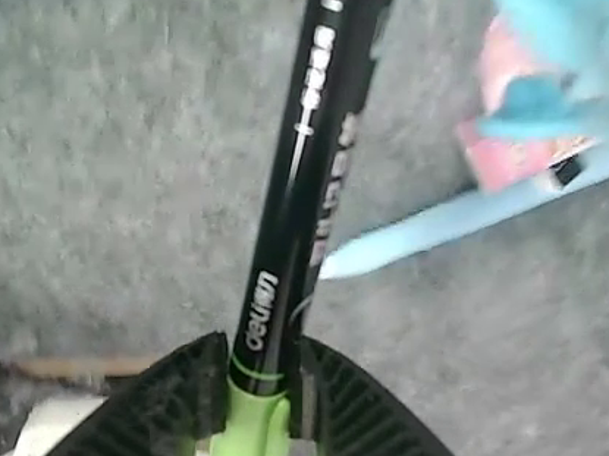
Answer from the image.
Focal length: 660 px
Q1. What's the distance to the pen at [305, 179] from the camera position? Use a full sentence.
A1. The pen at [305, 179] is at a depth of 0.100m.

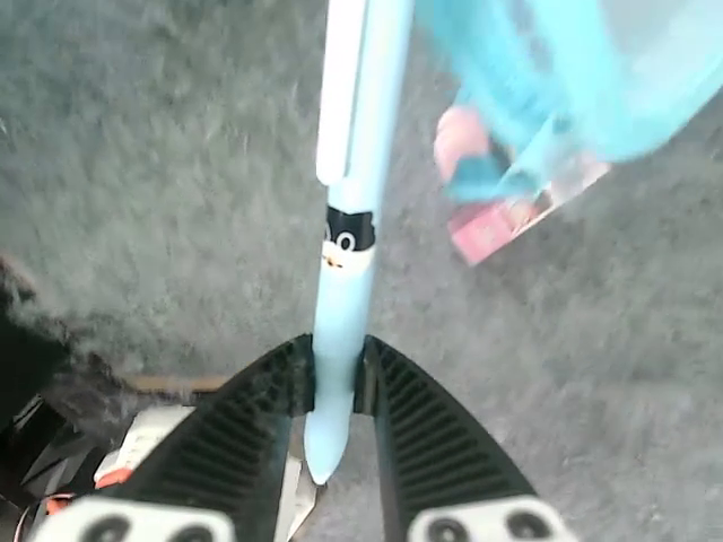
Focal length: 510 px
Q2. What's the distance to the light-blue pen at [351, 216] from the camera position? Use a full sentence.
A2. The light-blue pen at [351, 216] is at a depth of 0.103m.

